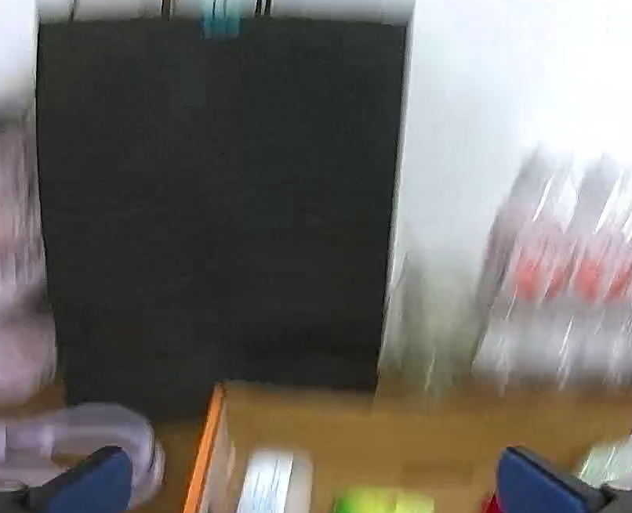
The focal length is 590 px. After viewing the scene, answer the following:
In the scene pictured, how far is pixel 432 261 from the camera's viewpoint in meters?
0.528

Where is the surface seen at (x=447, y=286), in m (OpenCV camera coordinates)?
(0.119, 0.026, 0.523)

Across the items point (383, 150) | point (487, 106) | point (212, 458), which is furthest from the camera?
point (487, 106)

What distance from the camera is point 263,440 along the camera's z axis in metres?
0.395

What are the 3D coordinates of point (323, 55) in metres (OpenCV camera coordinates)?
(0.005, -0.128, 0.356)

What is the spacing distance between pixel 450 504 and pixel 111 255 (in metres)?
0.304

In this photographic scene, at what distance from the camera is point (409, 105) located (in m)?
0.470

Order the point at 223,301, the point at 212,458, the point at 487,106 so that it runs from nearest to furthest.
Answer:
the point at 212,458 → the point at 223,301 → the point at 487,106

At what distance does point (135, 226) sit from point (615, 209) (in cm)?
39.7

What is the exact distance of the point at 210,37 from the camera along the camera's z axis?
1.167 ft

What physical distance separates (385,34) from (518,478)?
29.4cm

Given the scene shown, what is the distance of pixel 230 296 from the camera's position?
0.417m

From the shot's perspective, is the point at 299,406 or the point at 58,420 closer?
the point at 299,406

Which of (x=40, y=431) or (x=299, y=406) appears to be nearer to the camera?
(x=299, y=406)

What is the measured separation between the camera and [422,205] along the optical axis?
50.8cm

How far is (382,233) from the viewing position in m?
0.396

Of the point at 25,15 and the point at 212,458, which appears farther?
the point at 25,15

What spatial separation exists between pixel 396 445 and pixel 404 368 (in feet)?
0.443

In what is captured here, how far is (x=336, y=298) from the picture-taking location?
41.6cm

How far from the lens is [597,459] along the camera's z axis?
35.5 centimetres

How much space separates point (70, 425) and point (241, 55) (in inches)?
12.16

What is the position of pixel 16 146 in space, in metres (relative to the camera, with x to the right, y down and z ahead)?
(-0.230, -0.089, 0.407)

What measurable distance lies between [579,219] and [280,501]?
0.343m
